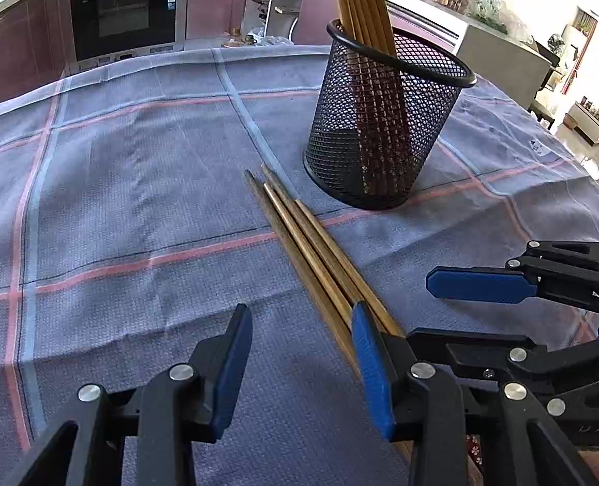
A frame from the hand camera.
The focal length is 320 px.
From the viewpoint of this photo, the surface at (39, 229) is 139 millimetres away.
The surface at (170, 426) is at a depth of 58 millimetres.
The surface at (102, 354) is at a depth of 113 millimetres.
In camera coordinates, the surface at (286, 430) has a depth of 112 millimetres.
